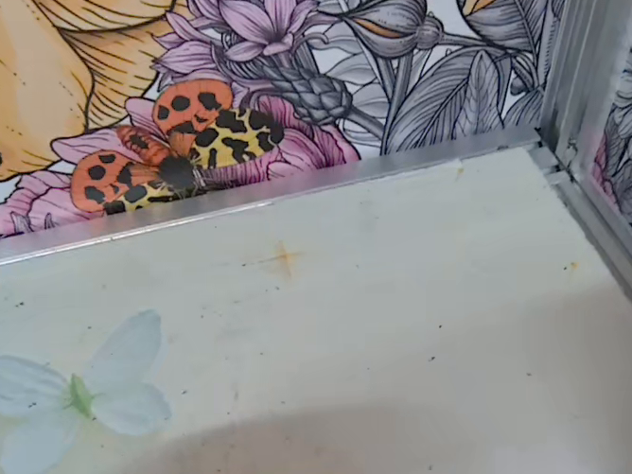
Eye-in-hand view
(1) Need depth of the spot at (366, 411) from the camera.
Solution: 34.6 centimetres
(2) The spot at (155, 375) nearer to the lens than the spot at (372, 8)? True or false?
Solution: True
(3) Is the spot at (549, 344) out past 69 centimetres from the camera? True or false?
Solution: False
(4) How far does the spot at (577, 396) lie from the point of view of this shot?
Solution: 34.1 centimetres
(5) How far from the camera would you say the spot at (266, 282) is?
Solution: 41.4 centimetres
